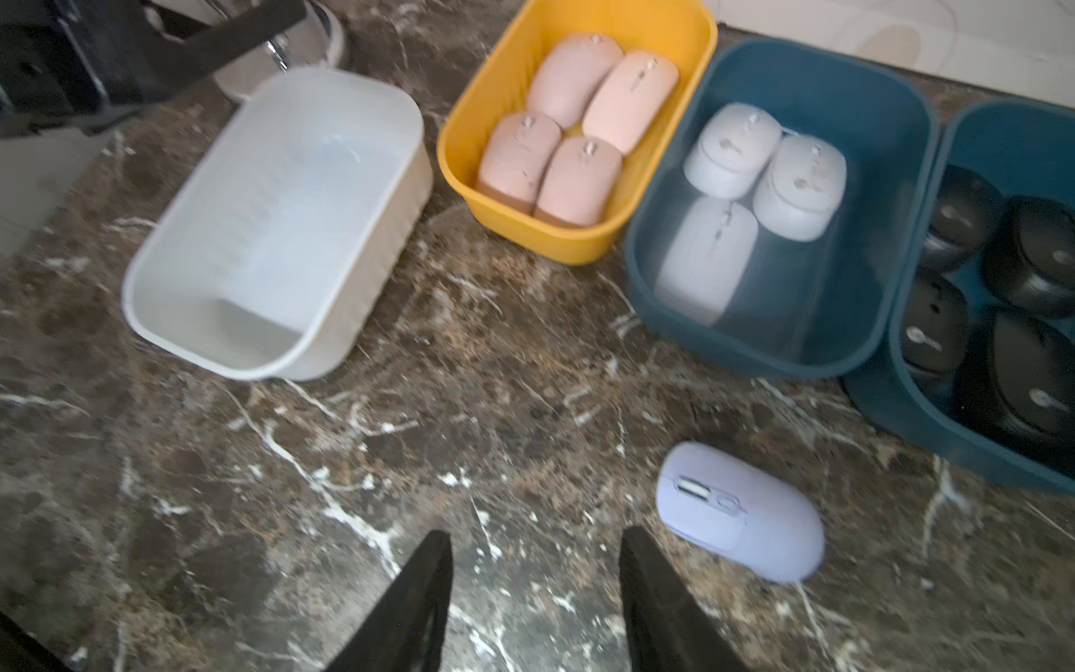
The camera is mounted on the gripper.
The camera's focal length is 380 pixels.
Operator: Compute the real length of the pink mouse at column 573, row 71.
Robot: Approx. 0.091m
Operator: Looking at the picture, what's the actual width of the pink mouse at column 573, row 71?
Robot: Approx. 0.056m
